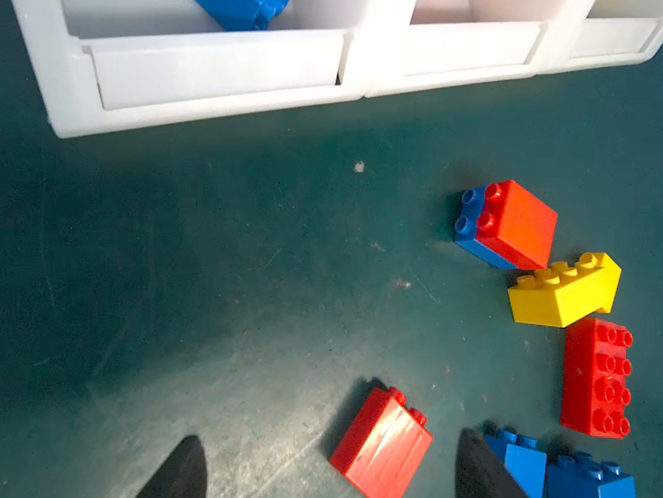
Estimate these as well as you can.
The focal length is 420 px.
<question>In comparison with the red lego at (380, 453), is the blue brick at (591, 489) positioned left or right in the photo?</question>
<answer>right</answer>
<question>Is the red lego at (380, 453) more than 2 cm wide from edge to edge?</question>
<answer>yes</answer>
